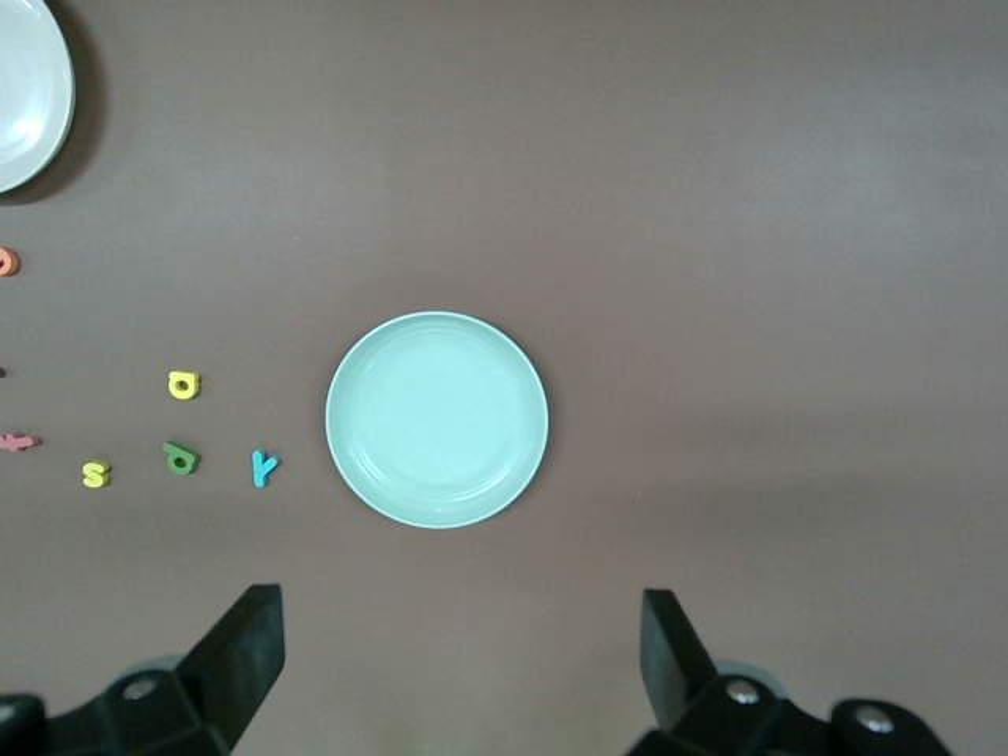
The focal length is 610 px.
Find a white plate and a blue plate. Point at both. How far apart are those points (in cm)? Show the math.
White plate: pixel (37, 71), depth ≈ 51.4 cm
Blue plate: pixel (435, 408), depth ≈ 56.4 cm
Gap in the image plane ≈ 44.0 cm
Depth gap = 56.4 − 51.4 = 5.0 cm
Distance = √(gap in the image plane² + depth gap²) = √(44.0² + 5.0²) = 44.3 cm
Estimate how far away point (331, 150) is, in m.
0.530
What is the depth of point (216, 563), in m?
0.595
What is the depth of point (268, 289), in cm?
55.1
